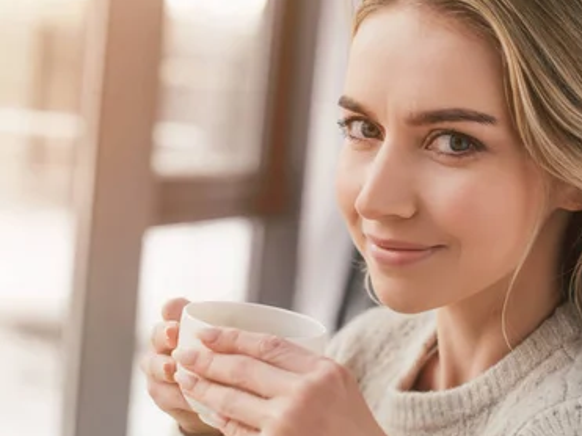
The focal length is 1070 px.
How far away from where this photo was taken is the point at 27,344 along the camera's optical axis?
11.6ft

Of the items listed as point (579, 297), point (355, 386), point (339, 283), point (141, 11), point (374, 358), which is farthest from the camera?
point (339, 283)

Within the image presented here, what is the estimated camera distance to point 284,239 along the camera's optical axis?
2.81 m

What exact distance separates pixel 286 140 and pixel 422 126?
1.81 metres

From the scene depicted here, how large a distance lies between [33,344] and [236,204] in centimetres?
127

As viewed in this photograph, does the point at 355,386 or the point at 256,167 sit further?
the point at 256,167

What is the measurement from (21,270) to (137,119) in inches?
48.4

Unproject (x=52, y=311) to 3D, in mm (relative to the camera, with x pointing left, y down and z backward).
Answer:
(805, 315, -3622)

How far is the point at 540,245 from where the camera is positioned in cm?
104

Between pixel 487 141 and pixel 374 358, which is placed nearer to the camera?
pixel 487 141

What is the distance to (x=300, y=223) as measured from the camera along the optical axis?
2809 millimetres

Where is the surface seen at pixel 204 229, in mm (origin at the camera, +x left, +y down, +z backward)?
(213, 29, -2650)

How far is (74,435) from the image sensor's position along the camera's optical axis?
2.18 meters

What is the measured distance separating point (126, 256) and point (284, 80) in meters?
0.75

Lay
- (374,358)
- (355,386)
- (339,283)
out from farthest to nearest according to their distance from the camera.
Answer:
(339,283) > (374,358) > (355,386)

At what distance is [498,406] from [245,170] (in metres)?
1.69

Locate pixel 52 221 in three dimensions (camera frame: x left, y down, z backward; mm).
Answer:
(631, 11, -2847)

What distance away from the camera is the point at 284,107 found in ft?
8.89

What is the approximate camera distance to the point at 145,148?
2.15 m

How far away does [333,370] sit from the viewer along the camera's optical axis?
2.62 feet

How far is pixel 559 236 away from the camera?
41.5 inches

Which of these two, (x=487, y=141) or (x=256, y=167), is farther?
(x=256, y=167)

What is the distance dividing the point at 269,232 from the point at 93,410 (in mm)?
774
